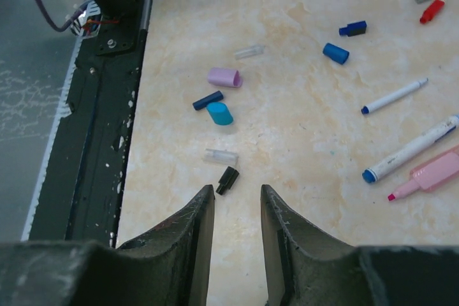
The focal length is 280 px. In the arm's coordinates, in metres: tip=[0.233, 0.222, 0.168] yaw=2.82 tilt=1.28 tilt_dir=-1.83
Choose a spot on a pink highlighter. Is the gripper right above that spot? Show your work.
Pink highlighter: at (442, 168)
Where the gripper would land: (267, 232)
Offset right in the image ≈ 0.178 m
Offset up in the image ≈ 0.055 m
Image right, in the arm's axes = (cos(yaw), sin(yaw)) = (cos(2.82), sin(2.82)) = (-0.949, 0.316)
Image up, in the arm's axes = (-sin(yaw), cos(yaw)) = (-0.316, -0.949)
Move = offset right · image right + offset up · image up = 0.178 · (-0.949, 0.316) + 0.055 · (-0.316, -0.949) = (-0.186, 0.004) m
Goal = tip + move = (0.233, 0.222) + (-0.186, 0.004) = (0.047, 0.226) m
Distance to move = √((-0.186)² + 0.004²) = 0.186 m
Lined up (within 0.02 m)? 0.186 ≥ 0.02, so no
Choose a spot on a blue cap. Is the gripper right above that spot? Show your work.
Blue cap: at (217, 108)
Where the gripper would land: (267, 232)
Offset right in the image ≈ -0.052 m
Offset up in the image ≈ 0.141 m
Image right, in the arm's axes = (cos(yaw), sin(yaw)) = (cos(2.82), sin(2.82)) = (-0.949, 0.316)
Image up, in the arm's axes = (-sin(yaw), cos(yaw)) = (-0.316, -0.949)
Move = offset right · image right + offset up · image up = -0.052 · (-0.949, 0.316) + 0.141 · (-0.316, -0.949) = (0.005, -0.150) m
Goal = tip + move = (0.233, 0.222) + (0.005, -0.150) = (0.238, 0.072) m
Distance to move = √(0.005² + (-0.150)²) = 0.150 m
Lined up (within 0.02 m)? 0.150 ≥ 0.02, so no
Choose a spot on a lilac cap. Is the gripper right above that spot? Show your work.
Lilac cap: at (223, 76)
Where the gripper would land: (267, 232)
Offset right in the image ≈ -0.050 m
Offset up in the image ≈ 0.197 m
Image right, in the arm's axes = (cos(yaw), sin(yaw)) = (cos(2.82), sin(2.82)) = (-0.949, 0.316)
Image up, in the arm's axes = (-sin(yaw), cos(yaw)) = (-0.316, -0.949)
Move = offset right · image right + offset up · image up = -0.050 · (-0.949, 0.316) + 0.197 · (-0.316, -0.949) = (-0.015, -0.203) m
Goal = tip + move = (0.233, 0.222) + (-0.015, -0.203) = (0.218, 0.019) m
Distance to move = √((-0.015)² + (-0.203)²) = 0.204 m
Lined up (within 0.02 m)? 0.204 ≥ 0.02, so no
